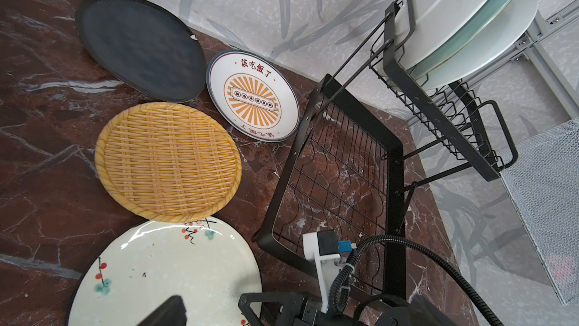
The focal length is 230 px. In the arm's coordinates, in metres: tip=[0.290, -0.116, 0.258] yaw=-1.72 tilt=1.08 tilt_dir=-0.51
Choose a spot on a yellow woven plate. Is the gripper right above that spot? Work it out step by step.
Yellow woven plate: at (168, 157)
Going straight down, the gripper lands at: (183, 314)
Offset right in the image ~ -0.062 m
Offset up in the image ~ 0.183 m
Image right, in the arm's axes = (cos(yaw), sin(yaw)) = (cos(-1.72), sin(-1.72)) = (-0.149, -0.989)
Image up, in the arm's axes = (-sin(yaw), cos(yaw)) = (0.989, -0.149)
Move = offset right * image right + offset up * image up = -0.062 * (-0.149, -0.989) + 0.183 * (0.989, -0.149) = (0.190, 0.034) m
New position = tip + move = (0.290, -0.116) + (0.190, 0.034) = (0.480, -0.082) m
Distance to move = sqrt(0.190**2 + 0.034**2) = 0.193 m
Lined up (within 0.02 m)? 0.193 >= 0.02, so no
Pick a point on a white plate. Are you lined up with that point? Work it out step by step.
White plate: at (252, 96)
Going straight down, the gripper lands at: (183, 314)
Offset right in the image ~ 0.050 m
Offset up in the image ~ 0.365 m
Image right, in the arm's axes = (cos(yaw), sin(yaw)) = (cos(-1.72), sin(-1.72)) = (-0.149, -0.989)
Image up, in the arm's axes = (-sin(yaw), cos(yaw)) = (0.989, -0.149)
Move = offset right * image right + offset up * image up = 0.050 * (-0.149, -0.989) + 0.365 * (0.989, -0.149) = (0.354, -0.104) m
New position = tip + move = (0.290, -0.116) + (0.354, -0.104) = (0.644, -0.220) m
Distance to move = sqrt(0.354**2 + (-0.104)**2) = 0.369 m
Lined up (within 0.02 m)? 0.369 >= 0.02, so no
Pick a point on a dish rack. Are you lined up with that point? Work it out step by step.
Dish rack: at (341, 187)
Going straight down, the gripper lands at: (183, 314)
Offset right in the image ~ 0.287 m
Offset up in the image ~ 0.235 m
Image right, in the arm's axes = (cos(yaw), sin(yaw)) = (cos(-1.72), sin(-1.72)) = (-0.149, -0.989)
Image up, in the arm's axes = (-sin(yaw), cos(yaw)) = (0.989, -0.149)
Move = offset right * image right + offset up * image up = 0.287 * (-0.149, -0.989) + 0.235 * (0.989, -0.149) = (0.190, -0.319) m
New position = tip + move = (0.290, -0.116) + (0.190, -0.319) = (0.480, -0.435) m
Distance to move = sqrt(0.190**2 + (-0.319)**2) = 0.371 m
Lined up (within 0.02 m)? 0.371 >= 0.02, so no
